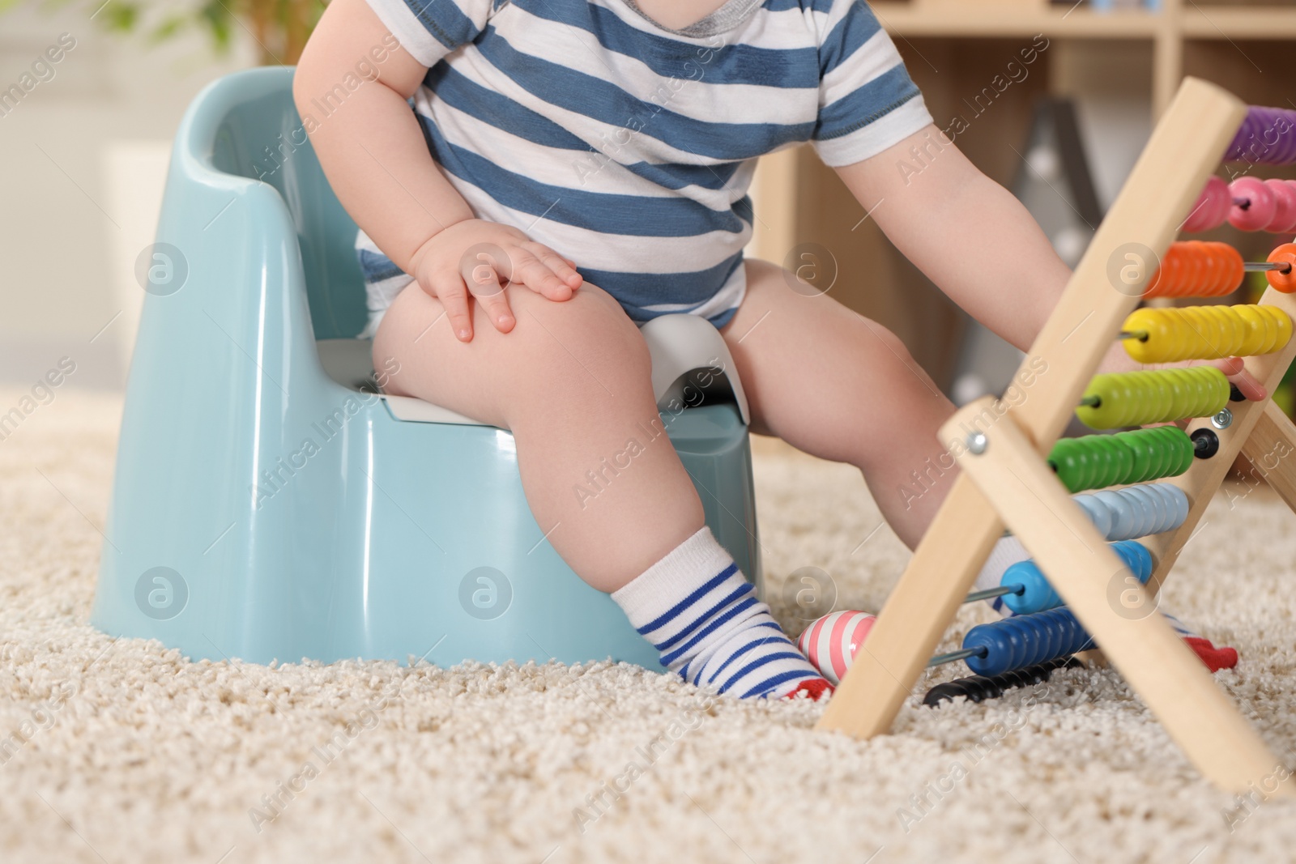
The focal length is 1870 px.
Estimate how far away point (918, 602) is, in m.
0.74
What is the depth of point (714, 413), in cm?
97.0
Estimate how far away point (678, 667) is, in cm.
87.0
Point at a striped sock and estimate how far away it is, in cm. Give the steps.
Location: (716, 624)
Edge pixels: (648, 570), (816, 697)
Apparent span = sqrt((816 - 648)^2 + (697 - 570)^2) = 211 px
Real span: about 9.5 cm
Distance from the camera = focal length * real span / apparent span = 1870 * 9.5 / 211 = 84.2 cm
